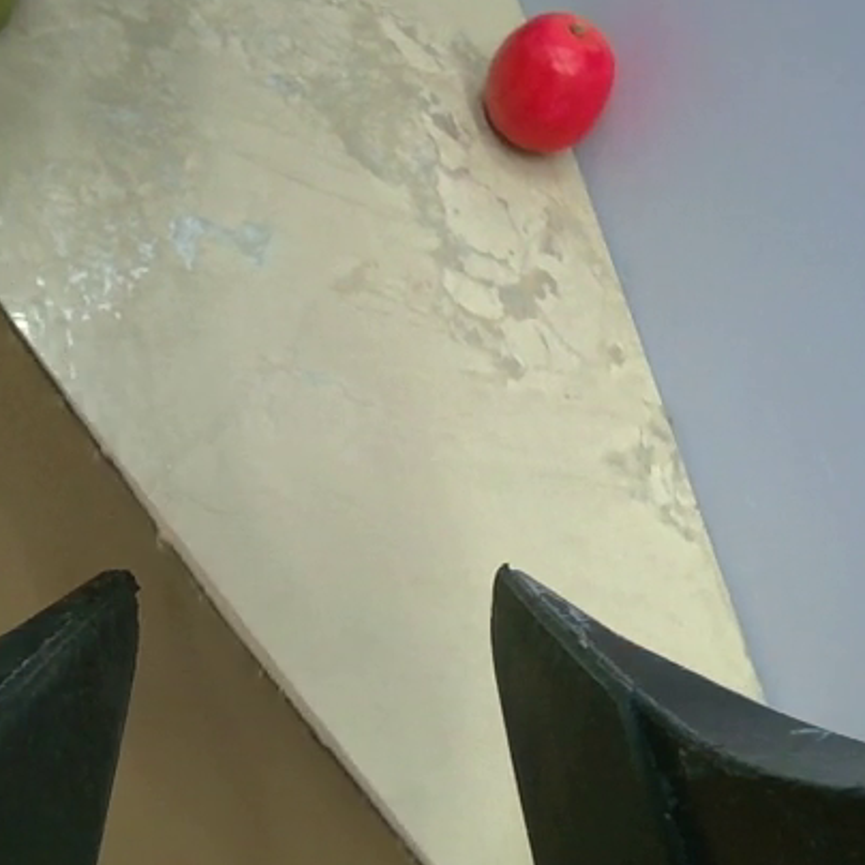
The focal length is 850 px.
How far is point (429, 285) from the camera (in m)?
0.50
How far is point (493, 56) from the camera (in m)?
0.53
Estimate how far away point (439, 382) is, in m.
0.48
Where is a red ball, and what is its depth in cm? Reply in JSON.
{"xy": [551, 82], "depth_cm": 49.8}
